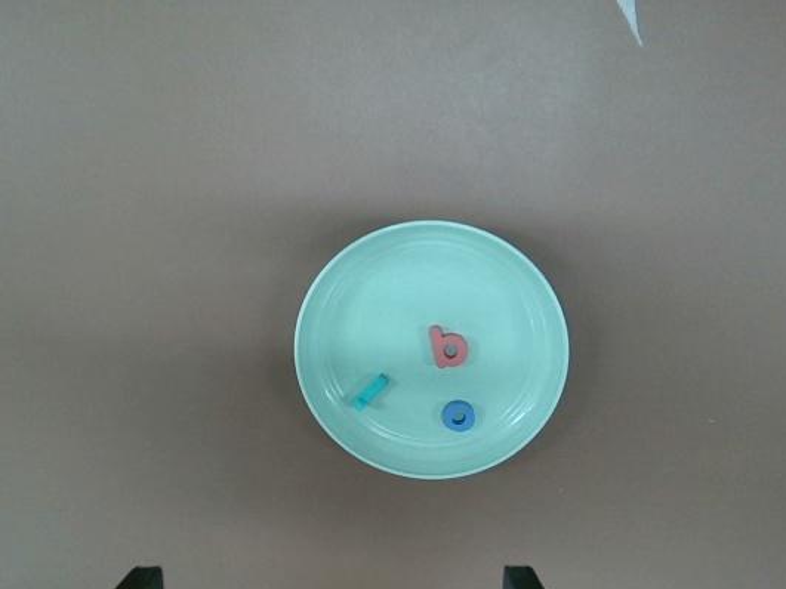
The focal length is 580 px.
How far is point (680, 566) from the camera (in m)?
0.48
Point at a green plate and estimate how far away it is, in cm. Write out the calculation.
Position in the image: (415, 277)
Edges: (295, 349), (567, 349)
Apparent size = 567 − 295 = 272 px
Real size ≈ 19.6 cm
Depth = focal length × real size / apparent size = 580 × 19.6 / 272 = 41.8 cm
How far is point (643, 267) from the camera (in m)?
0.40
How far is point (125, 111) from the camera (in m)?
0.41
